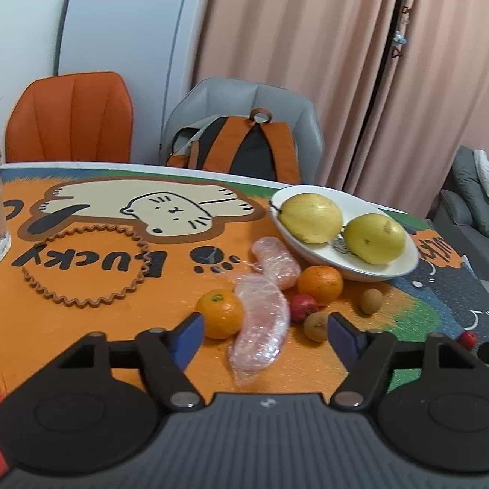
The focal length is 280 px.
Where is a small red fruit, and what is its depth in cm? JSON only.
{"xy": [302, 306], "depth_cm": 23.8}
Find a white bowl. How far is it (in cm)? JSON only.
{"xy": [333, 248], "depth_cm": 35.2}
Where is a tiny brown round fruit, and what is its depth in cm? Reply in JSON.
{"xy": [315, 325], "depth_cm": 22.3}
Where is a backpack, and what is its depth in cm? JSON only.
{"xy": [235, 145], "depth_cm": 69.0}
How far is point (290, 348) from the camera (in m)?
0.224
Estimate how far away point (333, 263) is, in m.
0.268
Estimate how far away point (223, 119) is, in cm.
72.8
